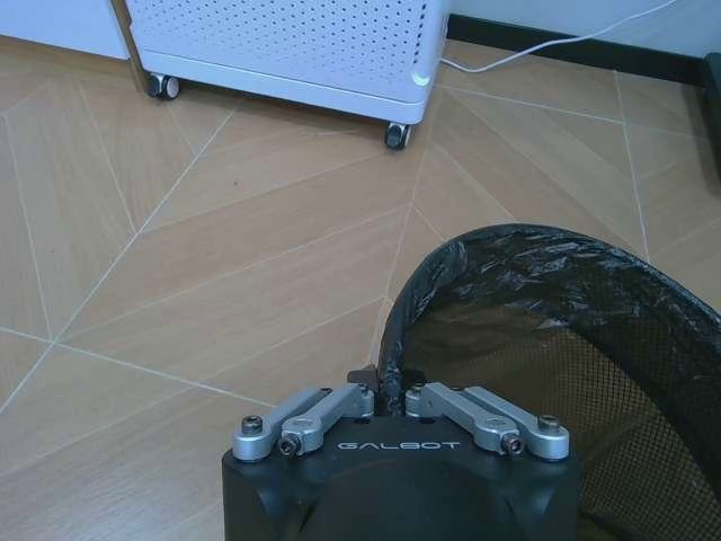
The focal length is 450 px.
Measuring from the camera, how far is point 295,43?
29.09 inches

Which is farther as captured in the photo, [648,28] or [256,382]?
[648,28]

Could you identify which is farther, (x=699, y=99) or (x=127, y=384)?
(x=699, y=99)

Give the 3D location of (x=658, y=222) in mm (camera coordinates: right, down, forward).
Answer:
(526, -95, 778)

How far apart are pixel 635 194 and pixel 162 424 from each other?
86.8 cm

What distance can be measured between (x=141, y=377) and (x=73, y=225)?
0.988ft

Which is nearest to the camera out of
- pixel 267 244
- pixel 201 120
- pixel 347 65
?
pixel 267 244

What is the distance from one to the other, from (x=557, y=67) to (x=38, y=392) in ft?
4.004

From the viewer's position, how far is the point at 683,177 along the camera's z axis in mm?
859

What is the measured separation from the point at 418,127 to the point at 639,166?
0.444 metres

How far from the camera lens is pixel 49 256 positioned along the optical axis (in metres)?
0.649

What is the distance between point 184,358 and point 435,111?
2.300ft

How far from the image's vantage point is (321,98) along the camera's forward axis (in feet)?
2.649

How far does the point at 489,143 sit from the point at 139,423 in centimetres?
76.8

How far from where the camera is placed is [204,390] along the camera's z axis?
0.545 m

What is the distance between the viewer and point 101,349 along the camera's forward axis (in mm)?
568

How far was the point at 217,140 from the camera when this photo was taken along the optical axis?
0.834m

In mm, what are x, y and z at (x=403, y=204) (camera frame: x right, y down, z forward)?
(73, -123, 763)

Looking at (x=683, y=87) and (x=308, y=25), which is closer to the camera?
(x=308, y=25)

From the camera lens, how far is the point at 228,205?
73.6cm

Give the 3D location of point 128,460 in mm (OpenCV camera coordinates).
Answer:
(-258, 205, 490)

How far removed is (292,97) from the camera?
0.820m

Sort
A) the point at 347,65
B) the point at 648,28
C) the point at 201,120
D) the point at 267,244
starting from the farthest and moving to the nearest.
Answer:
the point at 648,28 → the point at 201,120 → the point at 347,65 → the point at 267,244
